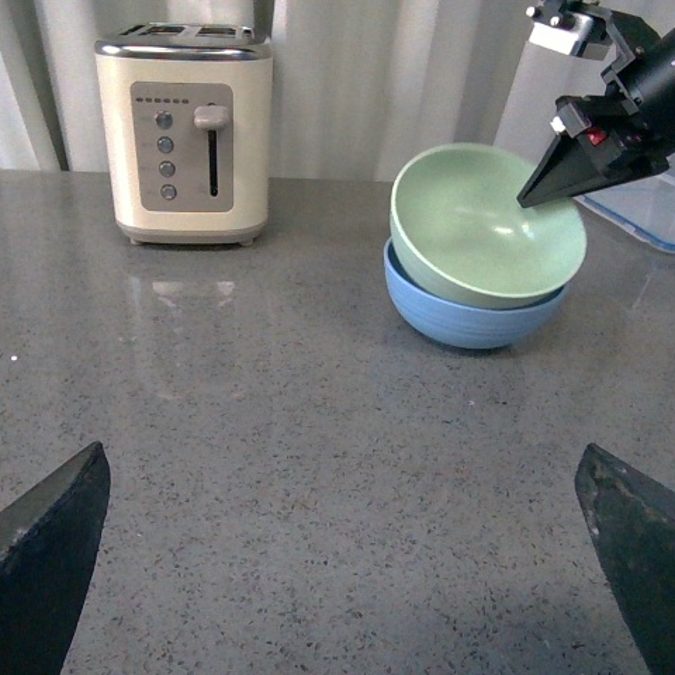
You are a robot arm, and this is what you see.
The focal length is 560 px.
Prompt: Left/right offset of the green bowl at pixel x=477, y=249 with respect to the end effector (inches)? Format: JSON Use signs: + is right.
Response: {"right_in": 5.7}

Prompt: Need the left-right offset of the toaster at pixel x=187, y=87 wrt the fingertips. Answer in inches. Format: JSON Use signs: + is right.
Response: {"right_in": -3.5}

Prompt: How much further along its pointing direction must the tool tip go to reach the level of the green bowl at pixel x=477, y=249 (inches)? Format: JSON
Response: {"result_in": 13.8}

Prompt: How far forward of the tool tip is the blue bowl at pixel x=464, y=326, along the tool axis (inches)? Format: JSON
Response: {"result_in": 10.4}

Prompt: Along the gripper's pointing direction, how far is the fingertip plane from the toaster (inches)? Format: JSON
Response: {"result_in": 16.9}

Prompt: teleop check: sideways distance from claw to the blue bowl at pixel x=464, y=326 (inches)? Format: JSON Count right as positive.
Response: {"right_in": 4.5}

